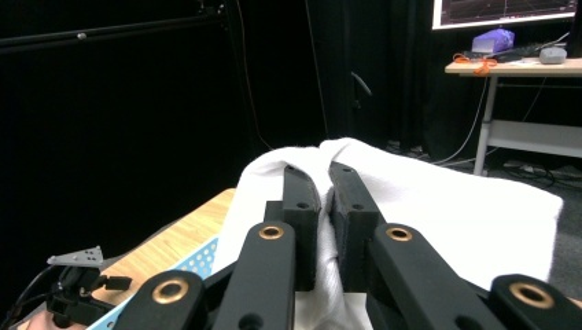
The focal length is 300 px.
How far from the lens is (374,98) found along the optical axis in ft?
6.00

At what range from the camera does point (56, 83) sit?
96.3cm

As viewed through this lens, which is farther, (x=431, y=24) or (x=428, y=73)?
(x=428, y=73)

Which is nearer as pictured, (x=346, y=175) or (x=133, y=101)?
(x=346, y=175)

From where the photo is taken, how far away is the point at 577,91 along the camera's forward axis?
142.3 cm

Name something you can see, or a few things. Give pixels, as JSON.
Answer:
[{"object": "white cloth", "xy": [438, 206]}]

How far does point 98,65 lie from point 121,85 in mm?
100

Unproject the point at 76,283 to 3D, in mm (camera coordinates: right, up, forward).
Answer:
(-314, -175, 434)

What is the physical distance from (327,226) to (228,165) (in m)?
1.56

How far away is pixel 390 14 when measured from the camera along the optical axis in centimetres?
179.9

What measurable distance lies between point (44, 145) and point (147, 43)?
1.699 feet

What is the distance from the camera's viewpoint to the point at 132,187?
122.1 centimetres

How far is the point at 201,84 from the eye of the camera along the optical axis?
1.39 metres

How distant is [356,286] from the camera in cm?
8.4

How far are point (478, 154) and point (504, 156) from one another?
0.36 metres

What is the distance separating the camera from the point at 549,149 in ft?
4.79

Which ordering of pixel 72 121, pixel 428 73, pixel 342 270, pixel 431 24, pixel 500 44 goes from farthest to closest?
pixel 428 73 > pixel 431 24 > pixel 500 44 > pixel 72 121 > pixel 342 270

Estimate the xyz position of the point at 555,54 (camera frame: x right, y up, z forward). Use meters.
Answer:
(1.008, 0.420, 1.130)
